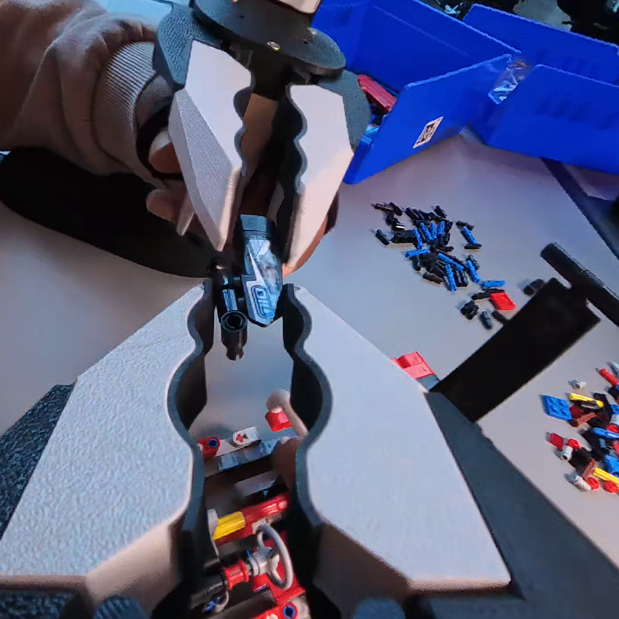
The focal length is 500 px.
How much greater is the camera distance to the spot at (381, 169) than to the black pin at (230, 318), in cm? 39.6
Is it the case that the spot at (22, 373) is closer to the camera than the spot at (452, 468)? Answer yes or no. No.
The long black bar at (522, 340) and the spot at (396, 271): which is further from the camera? spot at (396, 271)
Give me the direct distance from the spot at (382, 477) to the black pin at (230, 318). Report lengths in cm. 7.3
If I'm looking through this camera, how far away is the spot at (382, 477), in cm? 7.7
